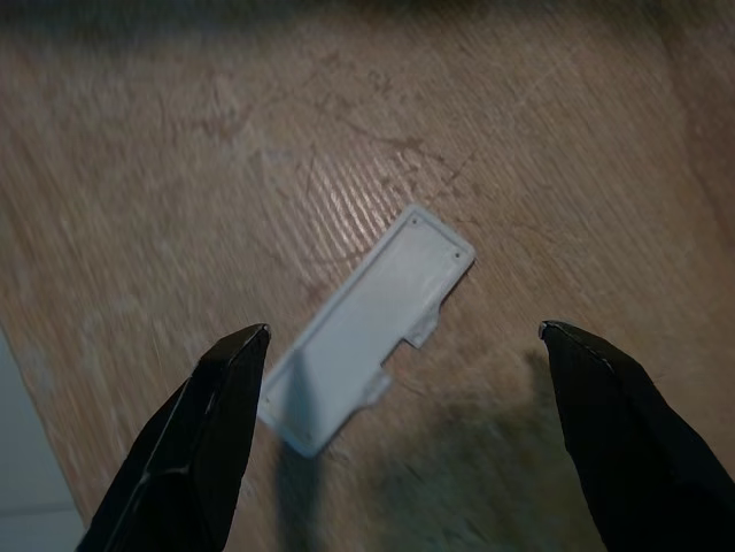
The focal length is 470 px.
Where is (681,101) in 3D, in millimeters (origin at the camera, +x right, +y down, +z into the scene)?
(97, -52, 145)

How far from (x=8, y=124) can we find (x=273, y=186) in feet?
0.33

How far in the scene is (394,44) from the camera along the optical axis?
0.15m

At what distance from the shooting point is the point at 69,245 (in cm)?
15.3

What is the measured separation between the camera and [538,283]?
0.14m

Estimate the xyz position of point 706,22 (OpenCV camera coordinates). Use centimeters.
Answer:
(10.6, -7.8, 14.9)

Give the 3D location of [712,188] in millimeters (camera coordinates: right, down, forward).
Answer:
(103, -24, 141)

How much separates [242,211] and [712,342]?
14.7 centimetres

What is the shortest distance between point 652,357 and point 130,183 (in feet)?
0.57

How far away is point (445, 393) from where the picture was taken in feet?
0.45

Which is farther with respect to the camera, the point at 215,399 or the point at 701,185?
the point at 701,185

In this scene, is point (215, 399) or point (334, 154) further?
point (334, 154)

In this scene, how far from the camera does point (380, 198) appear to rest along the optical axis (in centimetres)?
14.8

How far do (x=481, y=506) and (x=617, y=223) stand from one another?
9.3 cm

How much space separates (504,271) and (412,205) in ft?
0.11

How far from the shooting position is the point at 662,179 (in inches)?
5.60

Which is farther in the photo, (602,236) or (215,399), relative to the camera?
(602,236)

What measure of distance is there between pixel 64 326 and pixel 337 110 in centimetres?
11.3

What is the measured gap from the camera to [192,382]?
0.262 feet

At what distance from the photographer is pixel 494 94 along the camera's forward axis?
0.15 meters

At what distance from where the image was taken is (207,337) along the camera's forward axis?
0.14m
